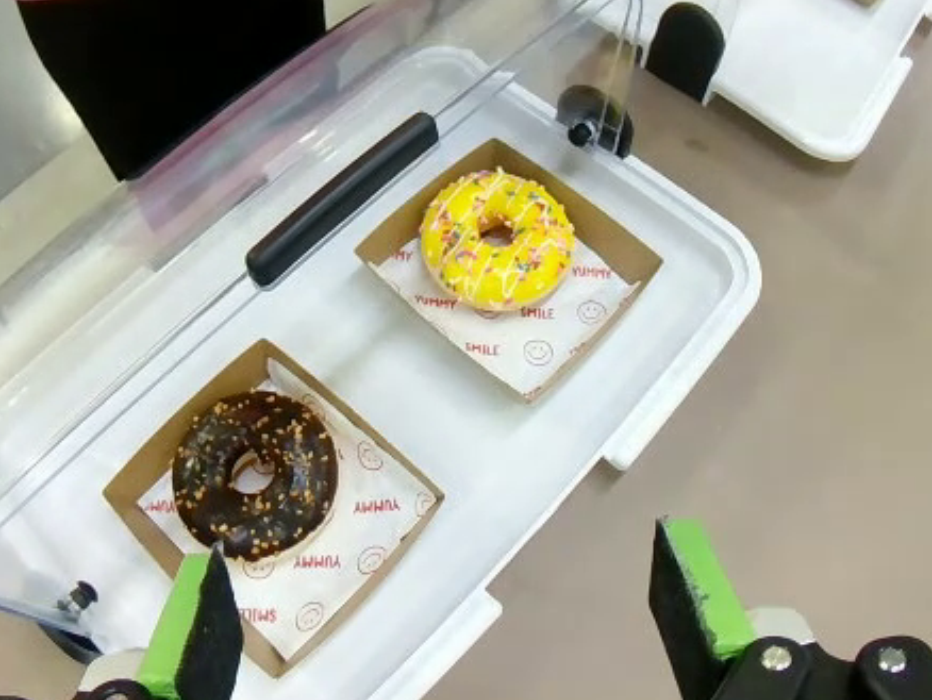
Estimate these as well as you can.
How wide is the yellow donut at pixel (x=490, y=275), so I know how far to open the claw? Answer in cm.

I'd say 9.1 cm.

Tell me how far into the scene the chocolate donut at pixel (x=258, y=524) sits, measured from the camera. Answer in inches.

It's about 15.1 in away.

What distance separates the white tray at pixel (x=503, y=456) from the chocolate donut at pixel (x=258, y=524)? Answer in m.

My estimate is 0.142 m.

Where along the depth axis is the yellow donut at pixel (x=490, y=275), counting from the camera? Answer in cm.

Depth: 45.0 cm.

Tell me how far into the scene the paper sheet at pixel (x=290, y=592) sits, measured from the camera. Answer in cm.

It's roughly 39.6 cm from the lens.

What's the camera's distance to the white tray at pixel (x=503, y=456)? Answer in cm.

Roughly 43.1 cm.

